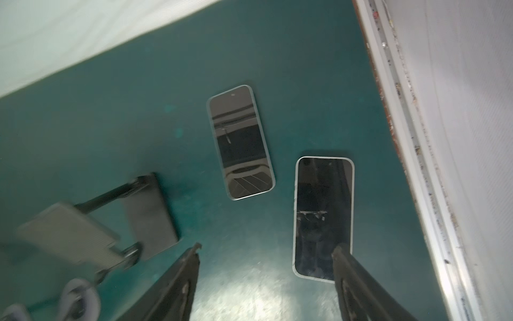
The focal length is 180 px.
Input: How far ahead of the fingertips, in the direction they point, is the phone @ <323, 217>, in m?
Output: That'd be 0.112m.
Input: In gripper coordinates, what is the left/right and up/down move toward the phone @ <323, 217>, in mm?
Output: It's 77mm to the right and 85mm down.
